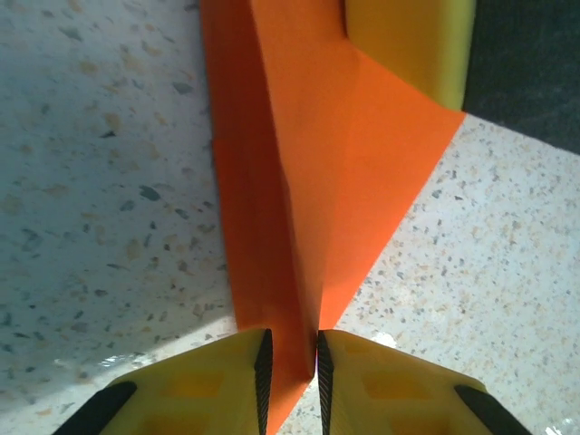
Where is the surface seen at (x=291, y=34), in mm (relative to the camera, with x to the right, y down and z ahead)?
(0, -46, 88)

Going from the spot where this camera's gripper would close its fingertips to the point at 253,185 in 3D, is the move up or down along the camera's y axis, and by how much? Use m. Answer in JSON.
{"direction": "up", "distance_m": 0.043}

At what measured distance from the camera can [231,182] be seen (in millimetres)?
93

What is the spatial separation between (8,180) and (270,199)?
0.06 m

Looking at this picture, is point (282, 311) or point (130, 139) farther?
point (282, 311)

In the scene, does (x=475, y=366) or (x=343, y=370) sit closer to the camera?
(x=343, y=370)

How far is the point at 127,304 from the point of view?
3.59 inches

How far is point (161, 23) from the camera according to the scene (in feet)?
0.26

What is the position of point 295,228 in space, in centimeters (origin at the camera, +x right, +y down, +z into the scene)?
(0.2, 0.3, 10.5)

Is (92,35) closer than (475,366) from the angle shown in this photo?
Yes

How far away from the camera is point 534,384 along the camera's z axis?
205 millimetres

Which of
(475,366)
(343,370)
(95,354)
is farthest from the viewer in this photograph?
(475,366)

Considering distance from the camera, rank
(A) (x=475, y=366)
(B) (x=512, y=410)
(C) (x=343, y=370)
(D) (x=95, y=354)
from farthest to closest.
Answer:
(B) (x=512, y=410) → (A) (x=475, y=366) → (D) (x=95, y=354) → (C) (x=343, y=370)

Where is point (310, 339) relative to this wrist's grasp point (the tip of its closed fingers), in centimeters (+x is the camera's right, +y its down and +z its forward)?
(0.5, 0.3, 1.3)

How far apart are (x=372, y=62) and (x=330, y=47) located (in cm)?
1.6

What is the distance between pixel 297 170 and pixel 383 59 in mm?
36

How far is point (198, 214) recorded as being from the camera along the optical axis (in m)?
0.09

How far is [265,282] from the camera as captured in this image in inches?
4.11

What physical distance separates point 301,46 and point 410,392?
0.08m

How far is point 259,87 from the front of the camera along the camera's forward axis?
0.09 meters

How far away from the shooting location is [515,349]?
0.18 m

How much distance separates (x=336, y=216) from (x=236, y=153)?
39 millimetres

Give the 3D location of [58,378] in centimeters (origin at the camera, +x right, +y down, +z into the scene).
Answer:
(-5.9, 4.1, 8.9)

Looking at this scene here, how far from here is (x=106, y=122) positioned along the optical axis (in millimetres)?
78

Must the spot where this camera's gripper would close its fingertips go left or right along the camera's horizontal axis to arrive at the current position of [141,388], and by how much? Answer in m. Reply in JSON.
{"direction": "left", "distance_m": 0.027}

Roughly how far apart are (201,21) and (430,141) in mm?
82

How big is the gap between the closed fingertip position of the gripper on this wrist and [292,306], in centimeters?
1.5
